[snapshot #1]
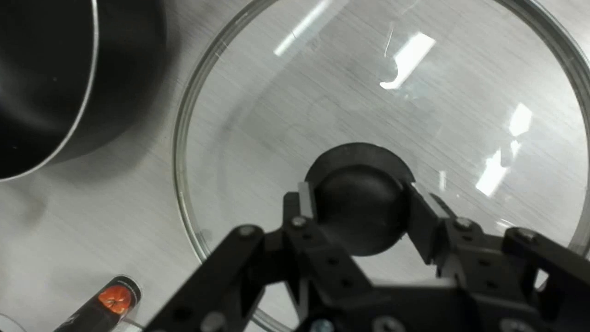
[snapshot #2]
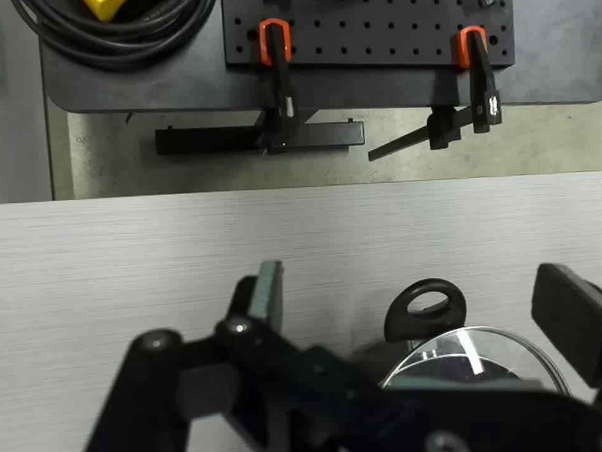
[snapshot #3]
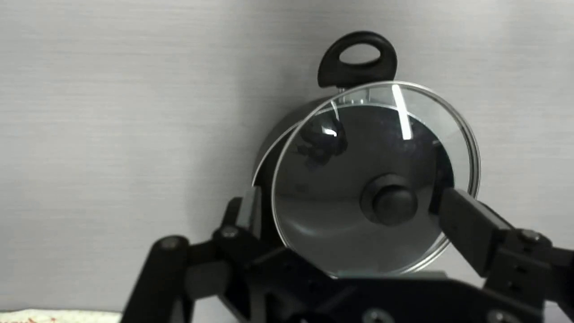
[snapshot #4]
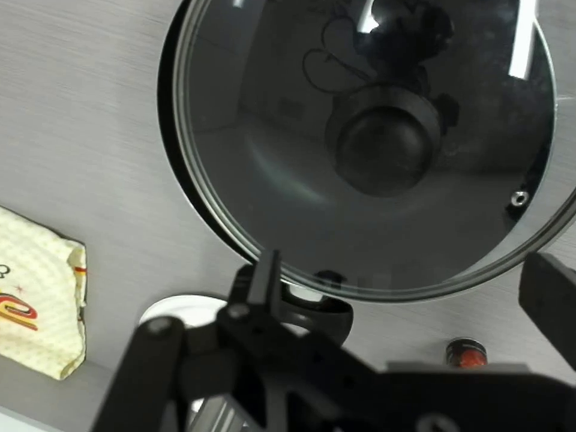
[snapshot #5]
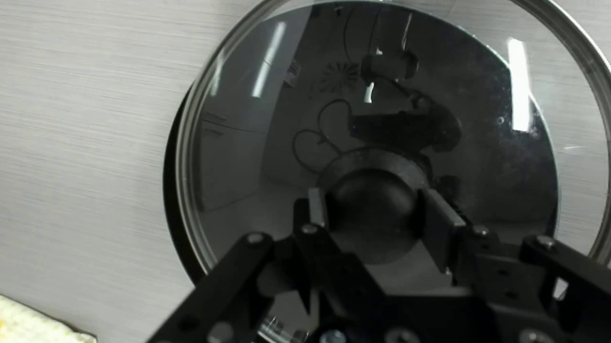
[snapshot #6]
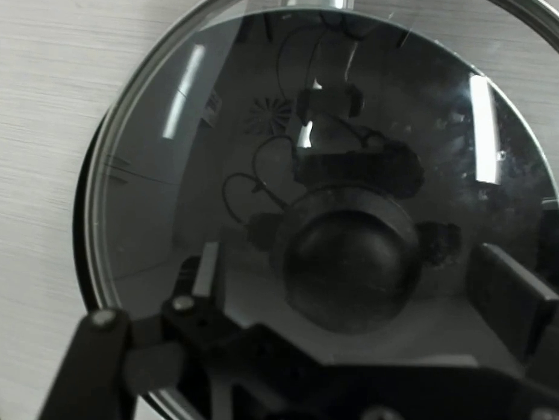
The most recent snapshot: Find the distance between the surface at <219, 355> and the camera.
Roughly 9.3 cm from the viewpoint.

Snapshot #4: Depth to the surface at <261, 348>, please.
The depth is 10.1 cm.

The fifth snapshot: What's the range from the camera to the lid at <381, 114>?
The depth is 19.2 cm.

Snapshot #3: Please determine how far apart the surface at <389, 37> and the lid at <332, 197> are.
Approximately 23.6 cm.

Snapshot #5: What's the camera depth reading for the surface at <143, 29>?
Estimated at 33.1 cm.

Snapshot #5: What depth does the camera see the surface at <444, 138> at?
About 18.7 cm from the camera.

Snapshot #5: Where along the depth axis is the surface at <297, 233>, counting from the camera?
Its depth is about 12.5 cm.

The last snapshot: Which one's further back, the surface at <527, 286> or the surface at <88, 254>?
That's the surface at <88, 254>.

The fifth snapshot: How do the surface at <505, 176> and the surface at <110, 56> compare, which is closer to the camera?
It looks like the surface at <505, 176> is nearer.

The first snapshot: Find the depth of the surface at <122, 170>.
It's roughly 36.0 cm from the lens.

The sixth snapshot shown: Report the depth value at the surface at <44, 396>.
Estimated at 40.7 cm.

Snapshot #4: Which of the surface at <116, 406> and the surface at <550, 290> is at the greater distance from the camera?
The surface at <550, 290> lies farther out.

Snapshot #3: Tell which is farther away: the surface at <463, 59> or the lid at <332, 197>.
The more distant is the surface at <463, 59>.

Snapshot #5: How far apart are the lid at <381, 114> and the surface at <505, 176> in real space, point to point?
Around 7.3 cm, point to point.

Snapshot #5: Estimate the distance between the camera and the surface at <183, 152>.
Maybe 21.7 cm.

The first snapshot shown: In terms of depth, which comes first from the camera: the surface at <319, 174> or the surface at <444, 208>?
Going with the surface at <444, 208>.

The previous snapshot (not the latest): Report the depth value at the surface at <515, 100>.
Depth: 18.0 cm.

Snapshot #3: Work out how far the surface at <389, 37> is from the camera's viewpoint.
I'd say 44.2 cm.

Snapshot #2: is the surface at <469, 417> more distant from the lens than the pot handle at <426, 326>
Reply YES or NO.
NO.

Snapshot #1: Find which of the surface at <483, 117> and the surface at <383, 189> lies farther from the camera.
Looks like the surface at <483, 117>.

